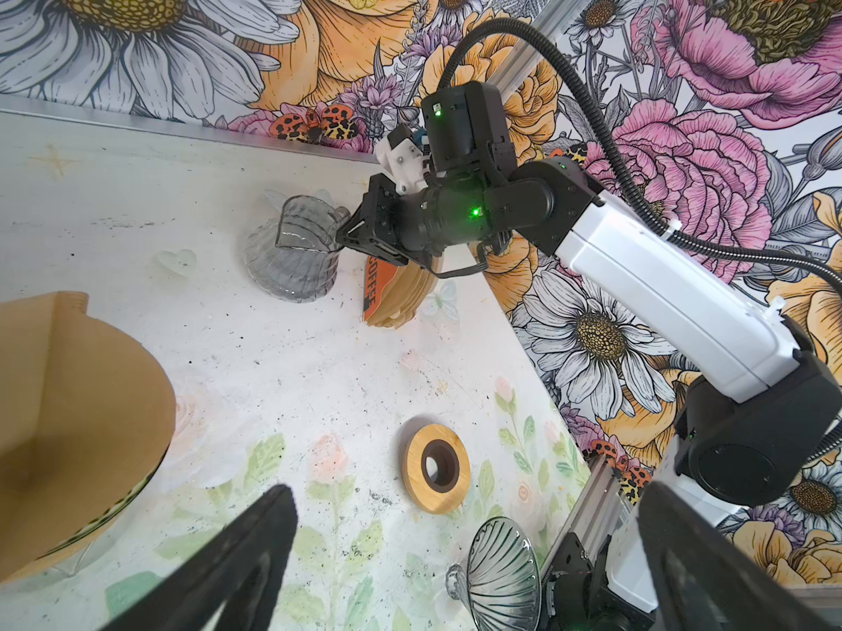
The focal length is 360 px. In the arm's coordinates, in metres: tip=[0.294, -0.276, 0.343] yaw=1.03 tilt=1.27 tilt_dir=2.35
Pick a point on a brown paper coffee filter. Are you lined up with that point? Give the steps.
Brown paper coffee filter: at (59, 393)
Where the gripper would land if lowered vertically: (202, 595)
Gap right in the image ≈ -0.118 m
Gap up in the image ≈ 0.061 m
Image right, in the arm's axes = (cos(yaw), sin(yaw)) = (cos(1.03), sin(1.03)) = (0.515, 0.857)
Image up, in the arm's axes = (-sin(yaw), cos(yaw)) = (-0.857, 0.515)
Move = gap right * image right + gap up * image up = -0.118 * (0.515, 0.857) + 0.061 * (-0.857, 0.515) = (-0.113, -0.070) m
New position = tip + move = (0.294, -0.276) + (-0.113, -0.070) = (0.181, -0.346) m
Length of the move = sqrt((-0.113)^2 + (-0.070)^2) = 0.133 m
Lined up (within 0.02 m)? 0.133 >= 0.02, so no
